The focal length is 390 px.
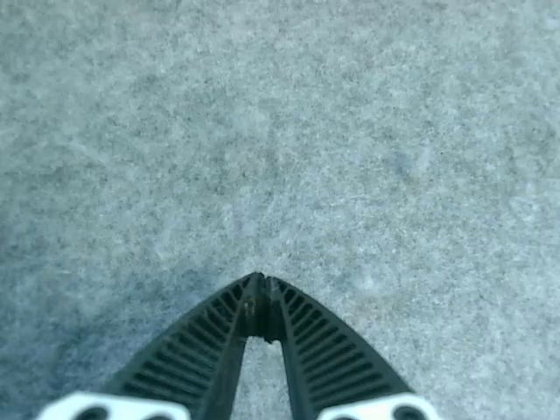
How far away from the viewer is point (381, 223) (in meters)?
0.167

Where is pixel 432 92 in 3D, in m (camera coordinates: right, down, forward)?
(0.069, -0.057, 0.190)

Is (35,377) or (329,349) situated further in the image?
(35,377)

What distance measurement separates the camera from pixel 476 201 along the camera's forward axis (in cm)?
17.3

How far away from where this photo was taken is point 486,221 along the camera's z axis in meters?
0.170

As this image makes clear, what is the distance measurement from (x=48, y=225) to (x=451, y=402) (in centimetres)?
16.7

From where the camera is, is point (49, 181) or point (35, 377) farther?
point (49, 181)

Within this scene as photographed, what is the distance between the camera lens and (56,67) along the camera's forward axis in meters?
0.179

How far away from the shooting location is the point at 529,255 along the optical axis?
16.7cm

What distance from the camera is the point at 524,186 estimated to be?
0.177 meters

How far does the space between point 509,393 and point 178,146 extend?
164mm

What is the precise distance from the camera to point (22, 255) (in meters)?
0.151

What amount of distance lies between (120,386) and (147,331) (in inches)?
2.71

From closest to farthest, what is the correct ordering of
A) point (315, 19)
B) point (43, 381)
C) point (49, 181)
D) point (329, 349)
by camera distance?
point (329, 349), point (43, 381), point (49, 181), point (315, 19)

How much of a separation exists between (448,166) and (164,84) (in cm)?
13.4

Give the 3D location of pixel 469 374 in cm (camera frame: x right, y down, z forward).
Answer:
(6.7, 6.2, 14.9)

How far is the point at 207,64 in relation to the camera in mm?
186

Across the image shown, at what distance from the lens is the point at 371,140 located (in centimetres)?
17.9

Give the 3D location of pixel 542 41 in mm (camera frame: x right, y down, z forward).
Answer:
(133, -89, 207)

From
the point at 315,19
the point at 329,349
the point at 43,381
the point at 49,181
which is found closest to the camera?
the point at 329,349

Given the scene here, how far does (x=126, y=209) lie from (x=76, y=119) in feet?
0.159

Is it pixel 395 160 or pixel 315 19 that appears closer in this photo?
pixel 395 160

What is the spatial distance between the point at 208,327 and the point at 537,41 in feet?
0.717
